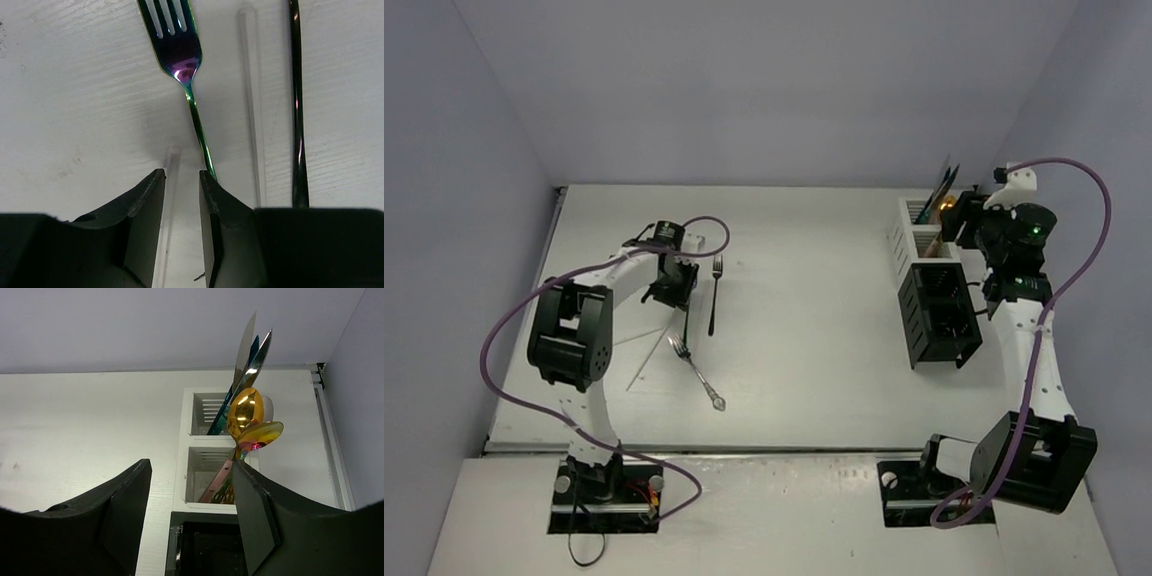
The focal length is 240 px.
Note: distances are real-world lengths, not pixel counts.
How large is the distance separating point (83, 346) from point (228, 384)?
34.8 centimetres

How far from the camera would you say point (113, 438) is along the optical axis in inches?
19.55

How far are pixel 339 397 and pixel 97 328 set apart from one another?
52.4 cm

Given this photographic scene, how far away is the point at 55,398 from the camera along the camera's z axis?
0.573 m

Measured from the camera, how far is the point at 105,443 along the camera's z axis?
1.615 feet

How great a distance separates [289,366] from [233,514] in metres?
0.411

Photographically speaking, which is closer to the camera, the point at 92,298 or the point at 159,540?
the point at 159,540

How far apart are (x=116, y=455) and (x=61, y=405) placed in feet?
0.683

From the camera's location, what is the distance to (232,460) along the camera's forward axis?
1.051 feet

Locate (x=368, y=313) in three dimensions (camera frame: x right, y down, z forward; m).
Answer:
(0.296, -0.195, 0.388)

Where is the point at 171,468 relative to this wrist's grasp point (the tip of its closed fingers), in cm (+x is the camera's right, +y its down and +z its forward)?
(-3.5, 5.1, 29.9)

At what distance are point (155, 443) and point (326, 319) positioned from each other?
1.344 feet

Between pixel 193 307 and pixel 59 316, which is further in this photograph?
pixel 59 316

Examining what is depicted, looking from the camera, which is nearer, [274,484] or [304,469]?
[274,484]

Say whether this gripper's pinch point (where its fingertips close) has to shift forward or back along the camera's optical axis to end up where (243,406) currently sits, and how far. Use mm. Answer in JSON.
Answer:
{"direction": "forward", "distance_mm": 144}

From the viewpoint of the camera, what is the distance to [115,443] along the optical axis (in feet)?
1.609

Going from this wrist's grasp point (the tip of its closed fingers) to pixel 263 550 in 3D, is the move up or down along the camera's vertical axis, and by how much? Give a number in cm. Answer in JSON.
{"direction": "down", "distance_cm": 2.1}

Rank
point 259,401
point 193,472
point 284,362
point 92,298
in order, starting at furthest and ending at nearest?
1. point 284,362
2. point 92,298
3. point 193,472
4. point 259,401

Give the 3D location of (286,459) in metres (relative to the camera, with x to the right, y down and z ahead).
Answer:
(0.176, 0.053, 0.429)

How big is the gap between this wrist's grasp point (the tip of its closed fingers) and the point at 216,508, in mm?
150

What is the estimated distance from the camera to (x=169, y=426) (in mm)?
494

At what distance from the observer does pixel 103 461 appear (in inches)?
18.62

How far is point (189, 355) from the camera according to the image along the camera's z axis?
0.552 m

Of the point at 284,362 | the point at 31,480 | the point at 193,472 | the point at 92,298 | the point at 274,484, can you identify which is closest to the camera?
the point at 274,484

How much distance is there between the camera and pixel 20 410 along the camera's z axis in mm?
568

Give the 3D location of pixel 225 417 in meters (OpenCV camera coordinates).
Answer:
(0.055, -0.020, 0.362)

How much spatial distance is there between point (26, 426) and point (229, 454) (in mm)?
488
